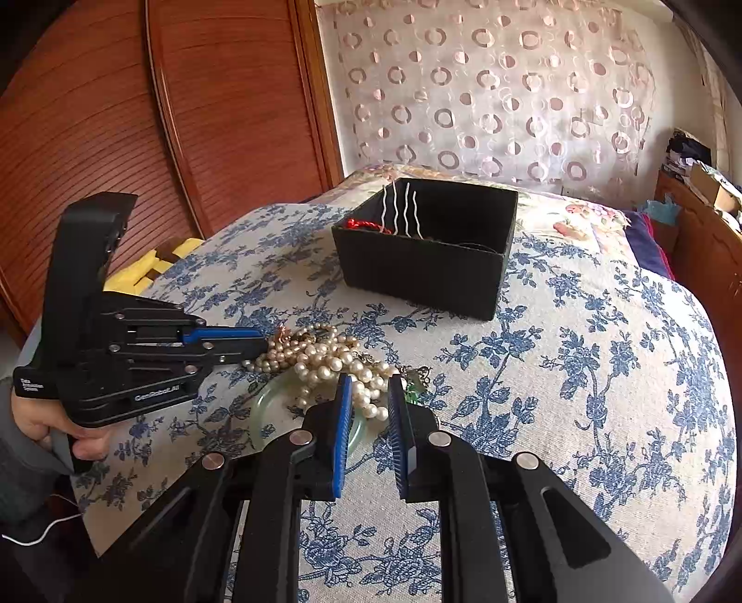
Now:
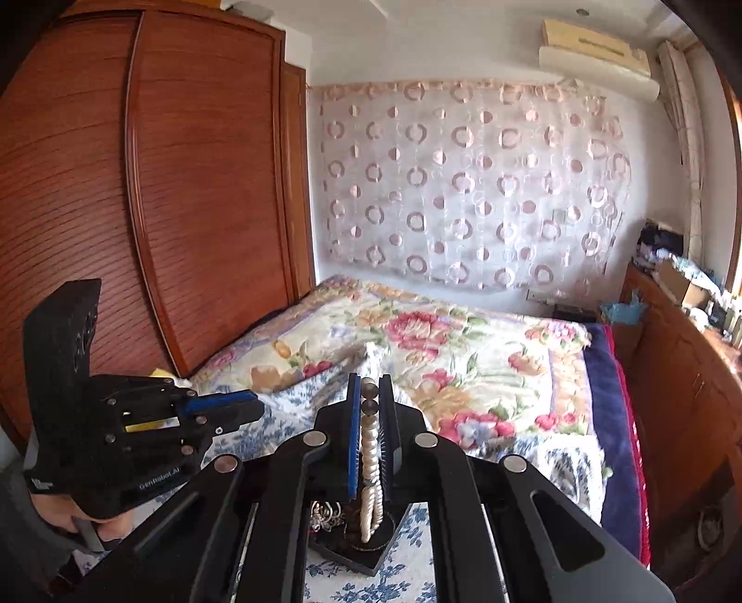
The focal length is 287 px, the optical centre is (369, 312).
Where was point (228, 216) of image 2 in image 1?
[258, 106]
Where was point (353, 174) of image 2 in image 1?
[375, 78]
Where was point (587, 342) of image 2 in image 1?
[627, 223]
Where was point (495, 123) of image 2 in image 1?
[513, 26]
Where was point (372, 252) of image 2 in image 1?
[402, 151]
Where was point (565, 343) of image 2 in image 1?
[606, 221]
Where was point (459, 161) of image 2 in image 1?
[482, 60]
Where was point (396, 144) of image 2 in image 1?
[416, 47]
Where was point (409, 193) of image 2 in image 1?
[434, 92]
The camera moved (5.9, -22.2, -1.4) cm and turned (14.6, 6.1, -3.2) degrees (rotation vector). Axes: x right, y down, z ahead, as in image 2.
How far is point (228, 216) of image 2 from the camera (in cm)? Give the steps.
Same point in image 1: (258, 106)
Lens distortion: too large to triangulate
Estimated depth ≈ 97.2 cm
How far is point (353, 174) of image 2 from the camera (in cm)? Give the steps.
Same point in image 1: (375, 78)
Lens distortion: too large to triangulate
Estimated depth ≈ 196.7 cm
